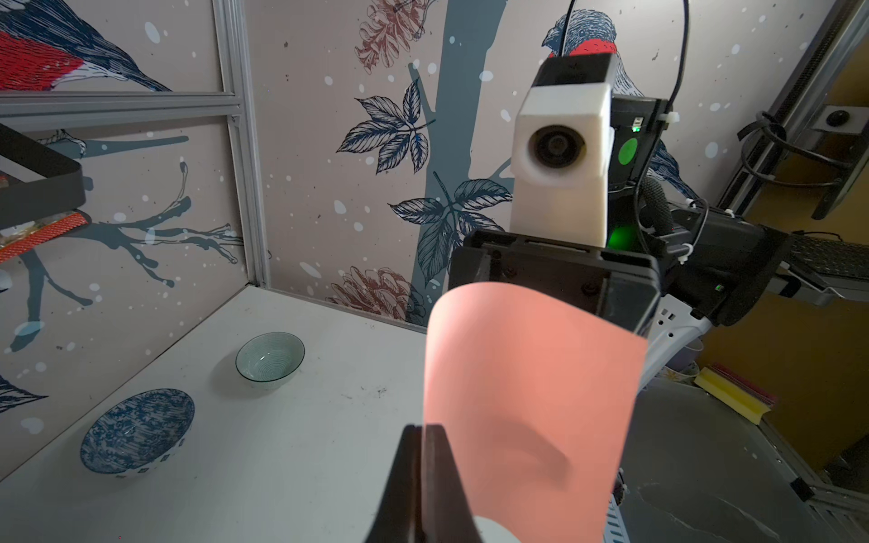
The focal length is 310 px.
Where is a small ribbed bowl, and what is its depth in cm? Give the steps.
Location: (269, 357)
Opposite edges: (252, 339), (290, 377)
Span in the image = sqrt((290 - 252)^2 + (377 - 339)^2) = 54 px
Physical span: about 10.1 cm
Distance from the camera = focal length * physical span / span in the image = 310 * 10.1 / 54 = 58.0 cm
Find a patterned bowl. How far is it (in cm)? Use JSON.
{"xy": [134, 438], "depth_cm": 44.8}
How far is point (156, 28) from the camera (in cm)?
49.4
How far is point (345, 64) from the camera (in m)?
0.601
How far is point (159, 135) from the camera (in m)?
0.547
